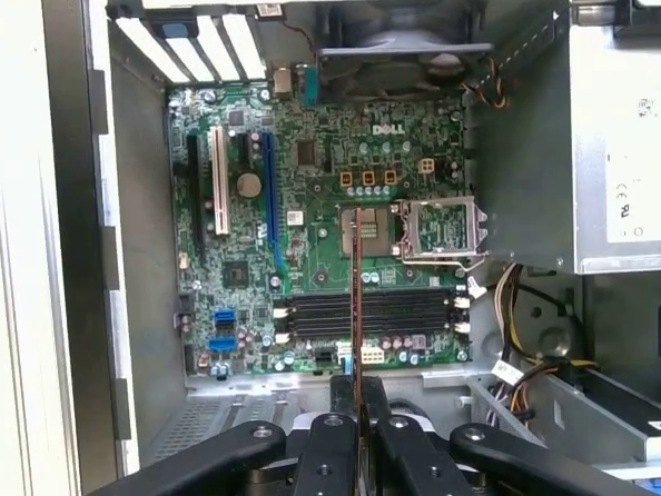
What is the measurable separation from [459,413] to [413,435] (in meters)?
0.324

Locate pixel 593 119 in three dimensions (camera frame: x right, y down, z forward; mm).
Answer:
(138, -68, 231)

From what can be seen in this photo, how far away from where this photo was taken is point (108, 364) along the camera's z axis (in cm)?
21.7

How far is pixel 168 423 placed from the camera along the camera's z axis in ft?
1.083

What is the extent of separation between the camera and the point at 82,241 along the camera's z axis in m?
0.211

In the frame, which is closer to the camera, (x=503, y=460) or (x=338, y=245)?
(x=503, y=460)

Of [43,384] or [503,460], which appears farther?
[43,384]

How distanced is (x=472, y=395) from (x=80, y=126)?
351 mm

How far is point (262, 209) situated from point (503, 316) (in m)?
0.228

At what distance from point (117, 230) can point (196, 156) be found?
155mm

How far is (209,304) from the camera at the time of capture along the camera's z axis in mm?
372

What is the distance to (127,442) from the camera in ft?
0.732

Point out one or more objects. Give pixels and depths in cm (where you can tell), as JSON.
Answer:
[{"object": "grey power supply", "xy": [625, 150], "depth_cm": 23.2}, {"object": "ram", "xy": [355, 305]}, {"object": "fan", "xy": [402, 49], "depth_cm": 22.7}, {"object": "board", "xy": [325, 204], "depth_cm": 37.1}]

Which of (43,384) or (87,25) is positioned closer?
(87,25)

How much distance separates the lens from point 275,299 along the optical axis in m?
0.359

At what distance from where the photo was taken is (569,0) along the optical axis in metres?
0.224

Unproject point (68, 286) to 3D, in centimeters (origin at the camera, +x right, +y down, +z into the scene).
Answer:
(-12.7, 1.9, 21.0)

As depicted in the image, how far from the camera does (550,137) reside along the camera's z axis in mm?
253
